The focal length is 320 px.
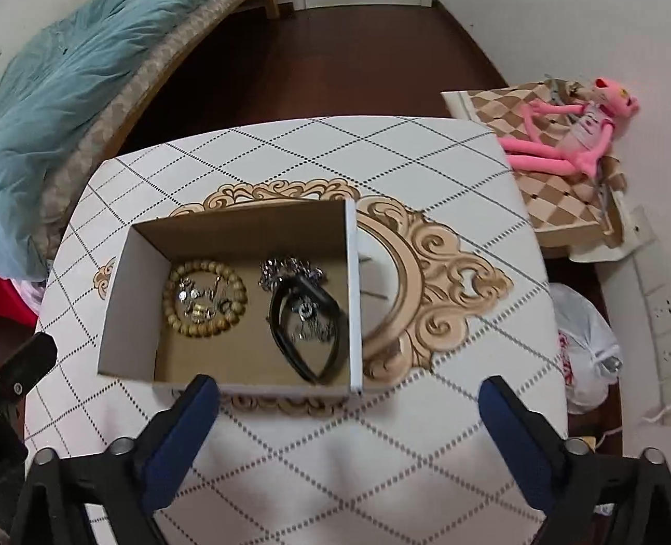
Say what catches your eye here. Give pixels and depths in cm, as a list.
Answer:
- table (402, 454): 19.5 cm
- open rectangular cardboard box (242, 231): 23.3 cm
- pink plush toy (574, 138): 50.1 cm

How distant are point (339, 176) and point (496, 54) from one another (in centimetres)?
125.4

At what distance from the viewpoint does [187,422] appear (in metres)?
0.084

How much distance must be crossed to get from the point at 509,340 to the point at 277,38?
6.278 ft

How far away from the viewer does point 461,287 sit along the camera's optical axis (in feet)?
0.802

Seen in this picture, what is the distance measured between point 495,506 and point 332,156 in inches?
13.79

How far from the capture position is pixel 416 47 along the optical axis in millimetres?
1275

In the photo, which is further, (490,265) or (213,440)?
(490,265)

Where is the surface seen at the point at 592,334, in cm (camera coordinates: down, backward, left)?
(11.5, -46.6, -49.8)

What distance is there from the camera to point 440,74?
45.35 inches

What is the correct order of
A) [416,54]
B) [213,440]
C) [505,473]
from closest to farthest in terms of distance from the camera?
1. [505,473]
2. [213,440]
3. [416,54]

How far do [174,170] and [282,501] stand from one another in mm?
364

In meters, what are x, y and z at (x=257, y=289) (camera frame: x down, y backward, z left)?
(0.014, -0.258, 0.064)

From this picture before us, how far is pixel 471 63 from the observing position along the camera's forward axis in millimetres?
1199

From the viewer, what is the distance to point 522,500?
16.4 centimetres

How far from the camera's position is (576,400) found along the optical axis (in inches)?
17.74

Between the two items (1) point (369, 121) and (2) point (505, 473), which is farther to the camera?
(1) point (369, 121)

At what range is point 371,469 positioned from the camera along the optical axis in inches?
7.56
